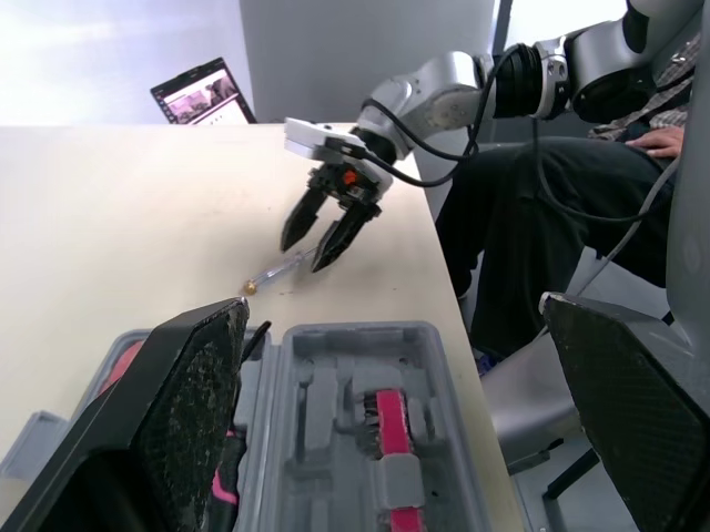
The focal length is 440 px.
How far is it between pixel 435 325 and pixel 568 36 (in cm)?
26.2

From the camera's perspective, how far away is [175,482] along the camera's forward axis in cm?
6.4

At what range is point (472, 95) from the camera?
1.221 feet

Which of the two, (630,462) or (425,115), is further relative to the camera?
(425,115)

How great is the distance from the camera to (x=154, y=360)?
0.221 ft

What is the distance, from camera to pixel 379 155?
1.292 feet

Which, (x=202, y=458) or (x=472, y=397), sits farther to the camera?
(x=472, y=397)

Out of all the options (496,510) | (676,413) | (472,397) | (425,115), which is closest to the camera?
(676,413)

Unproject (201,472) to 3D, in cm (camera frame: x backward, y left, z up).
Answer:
(-7.2, 2.6, -3.4)

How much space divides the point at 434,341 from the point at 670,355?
248 mm

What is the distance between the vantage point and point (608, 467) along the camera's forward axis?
8.0 centimetres

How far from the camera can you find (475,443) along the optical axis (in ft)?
0.894

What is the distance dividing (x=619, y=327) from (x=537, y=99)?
1.137 ft

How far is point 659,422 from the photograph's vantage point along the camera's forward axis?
6.5cm

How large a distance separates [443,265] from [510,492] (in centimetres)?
21.1

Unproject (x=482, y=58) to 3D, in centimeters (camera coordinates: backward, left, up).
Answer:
(-37.8, -10.7, 18.3)

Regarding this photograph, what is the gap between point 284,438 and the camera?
0.263m

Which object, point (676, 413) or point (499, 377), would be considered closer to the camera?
point (676, 413)

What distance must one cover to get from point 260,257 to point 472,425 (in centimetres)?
24.8

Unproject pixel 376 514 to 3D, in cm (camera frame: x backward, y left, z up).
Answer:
(-22.9, -0.9, -13.1)

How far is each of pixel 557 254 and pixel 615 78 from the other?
0.546 metres

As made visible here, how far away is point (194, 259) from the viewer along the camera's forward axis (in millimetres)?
424

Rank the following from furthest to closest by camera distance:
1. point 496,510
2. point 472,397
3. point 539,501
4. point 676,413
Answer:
point 539,501 → point 472,397 → point 496,510 → point 676,413
